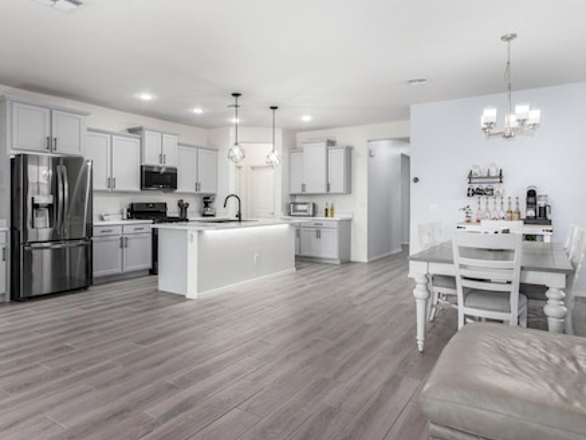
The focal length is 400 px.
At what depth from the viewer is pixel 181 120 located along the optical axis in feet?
23.6

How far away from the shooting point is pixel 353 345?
335 cm

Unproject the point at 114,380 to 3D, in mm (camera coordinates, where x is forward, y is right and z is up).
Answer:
(2590, -1168, -1041)

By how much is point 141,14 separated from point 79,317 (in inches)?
115

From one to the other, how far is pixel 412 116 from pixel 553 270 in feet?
13.0

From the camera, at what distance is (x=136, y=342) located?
327cm

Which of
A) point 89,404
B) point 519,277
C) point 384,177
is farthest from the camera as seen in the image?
point 384,177

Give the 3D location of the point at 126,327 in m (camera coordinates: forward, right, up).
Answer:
(3.64, -1.54, -0.99)

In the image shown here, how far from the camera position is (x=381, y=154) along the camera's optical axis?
8.80 metres

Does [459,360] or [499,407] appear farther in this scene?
[459,360]

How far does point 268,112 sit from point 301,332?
13.3 ft

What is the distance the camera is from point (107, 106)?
20.0 feet

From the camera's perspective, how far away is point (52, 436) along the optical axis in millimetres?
1955

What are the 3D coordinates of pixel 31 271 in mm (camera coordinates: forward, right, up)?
(4557, -3082, -603)

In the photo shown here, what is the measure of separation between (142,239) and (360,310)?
3560 millimetres

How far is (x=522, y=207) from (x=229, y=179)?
480cm

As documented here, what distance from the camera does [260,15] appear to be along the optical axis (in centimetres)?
315

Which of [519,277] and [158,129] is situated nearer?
[519,277]

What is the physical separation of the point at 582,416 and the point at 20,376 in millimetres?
3031

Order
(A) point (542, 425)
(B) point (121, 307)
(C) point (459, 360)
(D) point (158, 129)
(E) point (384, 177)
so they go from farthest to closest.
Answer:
(E) point (384, 177)
(D) point (158, 129)
(B) point (121, 307)
(C) point (459, 360)
(A) point (542, 425)

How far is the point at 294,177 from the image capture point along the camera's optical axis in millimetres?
8311

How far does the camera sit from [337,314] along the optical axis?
4.24m

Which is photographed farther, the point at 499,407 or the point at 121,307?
the point at 121,307
